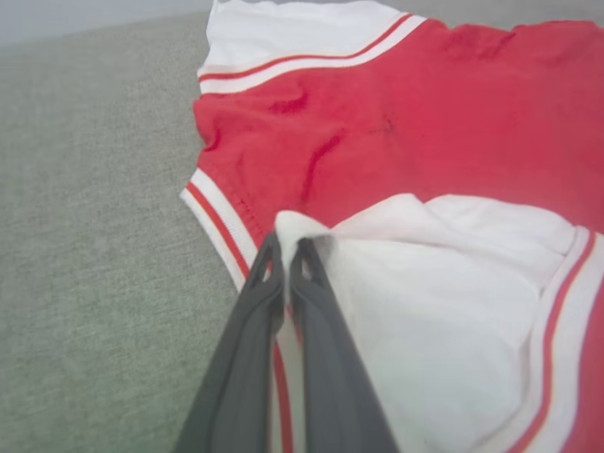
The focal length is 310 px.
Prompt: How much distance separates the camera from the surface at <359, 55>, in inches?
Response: roughly 8.1 inches

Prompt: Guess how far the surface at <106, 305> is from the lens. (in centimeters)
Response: roughly 11.9 centimeters

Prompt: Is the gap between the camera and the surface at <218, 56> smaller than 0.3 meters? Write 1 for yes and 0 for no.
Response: 1

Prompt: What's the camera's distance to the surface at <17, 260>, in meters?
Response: roughly 0.126 meters

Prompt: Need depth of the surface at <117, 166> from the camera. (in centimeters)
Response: roughly 15.2 centimeters

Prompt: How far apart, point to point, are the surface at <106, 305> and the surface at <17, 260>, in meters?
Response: roughly 0.047 meters

